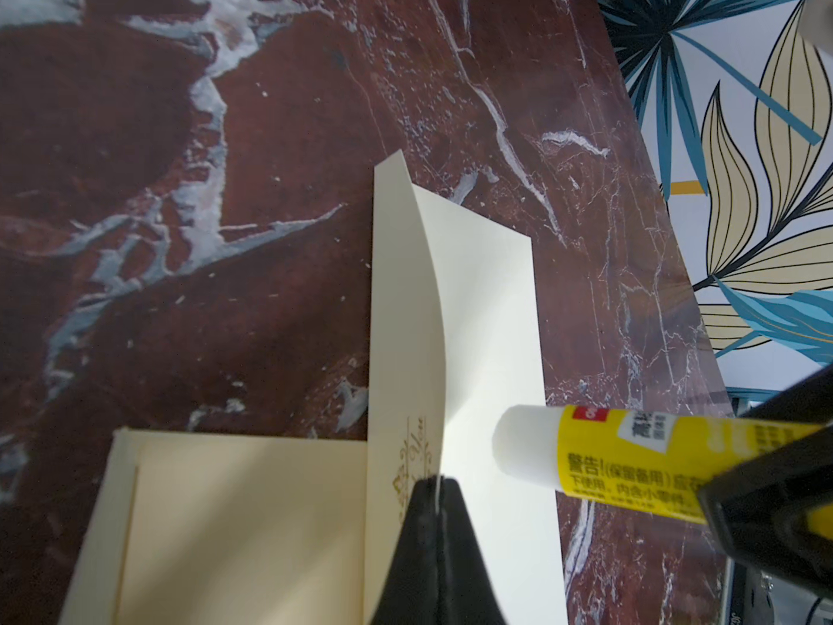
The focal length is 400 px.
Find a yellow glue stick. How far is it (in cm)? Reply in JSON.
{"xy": [629, 459], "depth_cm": 10.6}
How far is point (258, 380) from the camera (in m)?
0.12
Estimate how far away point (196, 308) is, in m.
0.11
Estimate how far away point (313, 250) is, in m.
0.14
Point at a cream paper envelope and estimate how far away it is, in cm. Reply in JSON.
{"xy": [226, 532], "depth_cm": 10.2}
